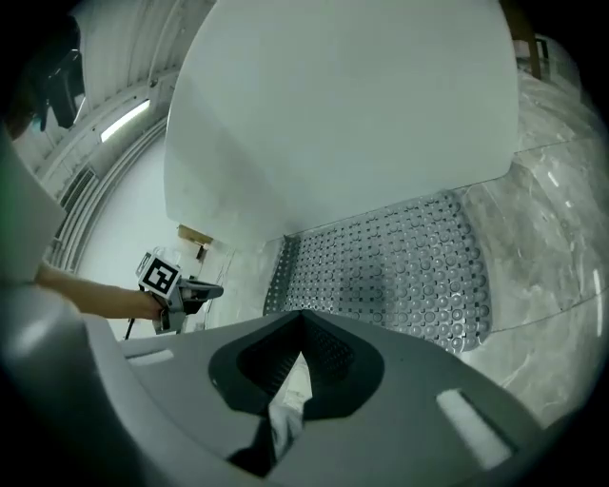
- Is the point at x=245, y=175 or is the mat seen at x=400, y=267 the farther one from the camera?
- The more distant is the point at x=245, y=175.
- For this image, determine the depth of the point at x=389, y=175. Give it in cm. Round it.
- That's 30 cm.
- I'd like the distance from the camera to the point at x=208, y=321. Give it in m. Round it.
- About 1.05 m.
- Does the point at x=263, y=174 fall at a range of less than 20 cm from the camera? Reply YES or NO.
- NO
